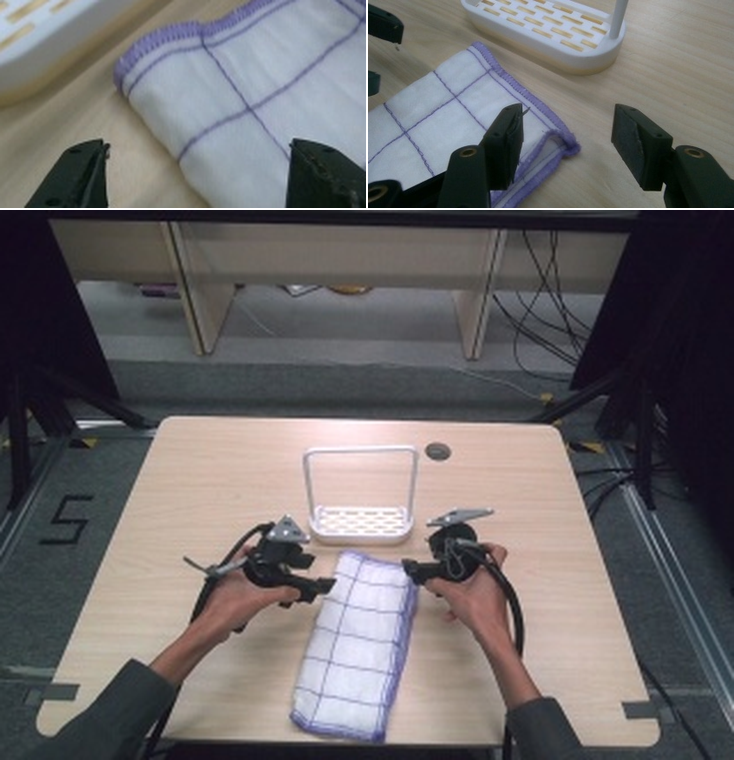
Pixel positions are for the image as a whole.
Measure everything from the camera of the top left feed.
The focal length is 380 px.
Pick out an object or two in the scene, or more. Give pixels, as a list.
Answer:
- rack (51, 9)

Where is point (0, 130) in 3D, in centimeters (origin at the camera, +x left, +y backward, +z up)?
(7.0, -14.2, -1.0)

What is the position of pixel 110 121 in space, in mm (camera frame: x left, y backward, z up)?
(29, -151, -7)

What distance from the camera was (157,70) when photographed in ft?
0.480

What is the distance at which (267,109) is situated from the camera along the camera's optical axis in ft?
0.535

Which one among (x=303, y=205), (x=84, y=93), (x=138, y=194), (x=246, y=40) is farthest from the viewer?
(x=246, y=40)

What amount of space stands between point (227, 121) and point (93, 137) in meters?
0.054

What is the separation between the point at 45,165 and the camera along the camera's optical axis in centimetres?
13.7

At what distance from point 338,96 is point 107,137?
0.103 metres

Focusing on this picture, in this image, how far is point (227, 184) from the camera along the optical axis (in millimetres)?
141

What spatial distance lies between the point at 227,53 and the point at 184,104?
0.044m

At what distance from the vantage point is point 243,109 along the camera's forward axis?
0.524 feet

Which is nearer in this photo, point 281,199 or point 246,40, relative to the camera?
point 281,199

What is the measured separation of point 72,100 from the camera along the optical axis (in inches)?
6.04

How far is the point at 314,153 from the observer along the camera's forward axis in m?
0.091

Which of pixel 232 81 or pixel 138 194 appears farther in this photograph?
pixel 232 81

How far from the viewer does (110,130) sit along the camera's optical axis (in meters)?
0.149

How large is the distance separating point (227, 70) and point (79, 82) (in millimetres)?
64
